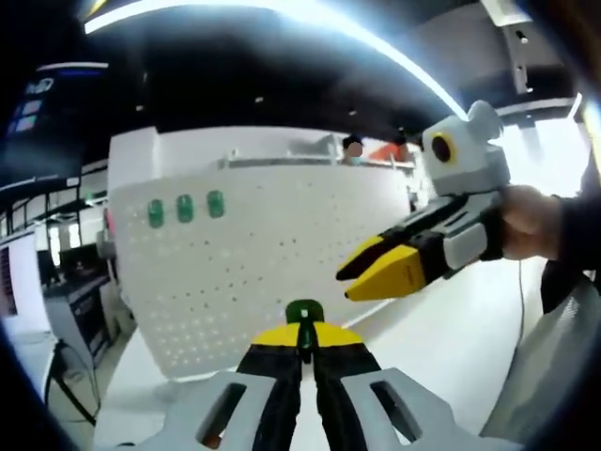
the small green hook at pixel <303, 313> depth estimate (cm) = 11.4
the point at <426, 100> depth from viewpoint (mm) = 2536
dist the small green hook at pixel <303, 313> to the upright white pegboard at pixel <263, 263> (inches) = 9.3
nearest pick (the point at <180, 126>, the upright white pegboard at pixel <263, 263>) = upright white pegboard at pixel <263, 263>
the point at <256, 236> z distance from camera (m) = 0.333
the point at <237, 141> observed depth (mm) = 2561
